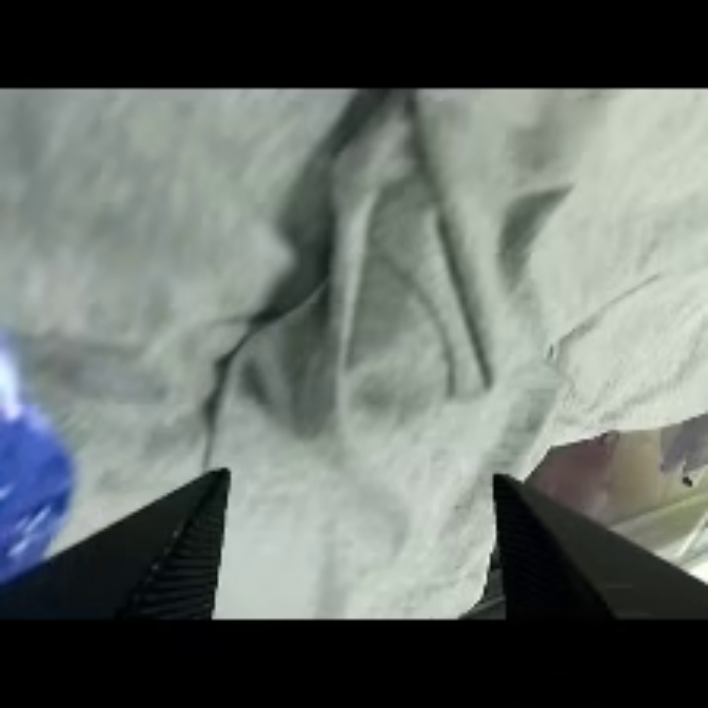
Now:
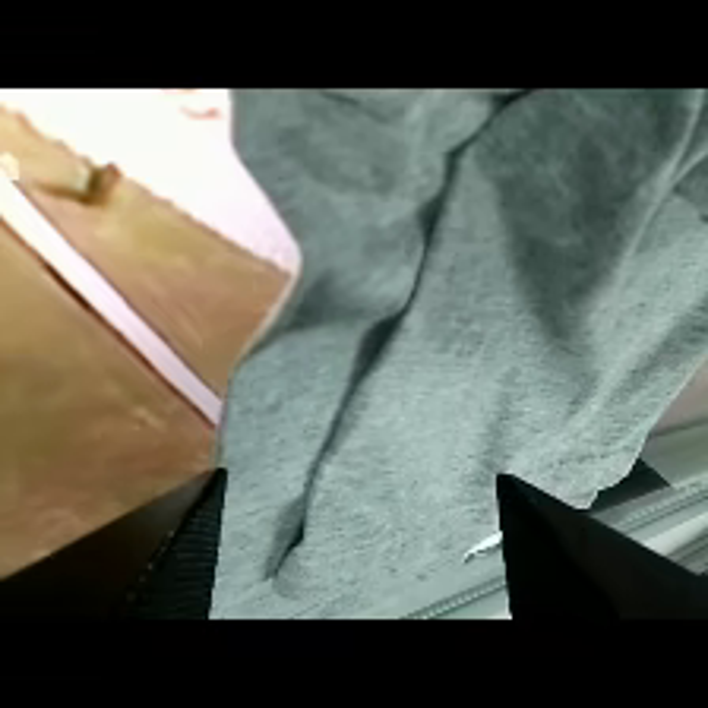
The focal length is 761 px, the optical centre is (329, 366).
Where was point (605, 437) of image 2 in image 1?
[446, 567]
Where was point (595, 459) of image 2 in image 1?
[442, 590]
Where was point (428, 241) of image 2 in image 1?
[215, 431]
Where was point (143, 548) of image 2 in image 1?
on the gripper
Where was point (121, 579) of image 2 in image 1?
on the gripper
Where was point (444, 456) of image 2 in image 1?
[282, 603]
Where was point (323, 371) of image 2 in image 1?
hidden
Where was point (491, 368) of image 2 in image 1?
[307, 522]
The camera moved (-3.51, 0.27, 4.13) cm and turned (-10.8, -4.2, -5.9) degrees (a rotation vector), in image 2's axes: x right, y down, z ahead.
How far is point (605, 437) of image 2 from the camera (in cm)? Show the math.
Match in image 1: (446, 567)
Lens distortion: small
With the camera's turn undone = (446, 567) rotated by (10.8, 4.2, 5.9) degrees = (485, 434)
Disparity in x = 485 - 605 = -120 px
Pixels from centre = 485 - 329 = 156 px
Depth = (focal length · move right - pixels from centre · move ahead) / disparity = (761 · (-3.51) - 156 · 4.13) / (-120) = (-2671.11 - 644.28) / (-120) = -3315.39 / (-120) = 27.6 cm
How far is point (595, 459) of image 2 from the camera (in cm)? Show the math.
Match in image 1: (442, 590)
Lens distortion: small
With the camera's turn undone = (442, 590) rotated by (10.8, 4.2, 5.9) degrees = (478, 455)
Disparity in x = 478 - 595 = -117 px
Pixels from centre = 478 - 329 = 149 px
Depth = (focal length · move right - pixels from centre · move ahead) / disparity = (761 · (-3.51) - 149 · 4.13) / (-117) = (-2671.11 - 615.37) / (-117) = -3286.48 / (-117) = 28.1 cm
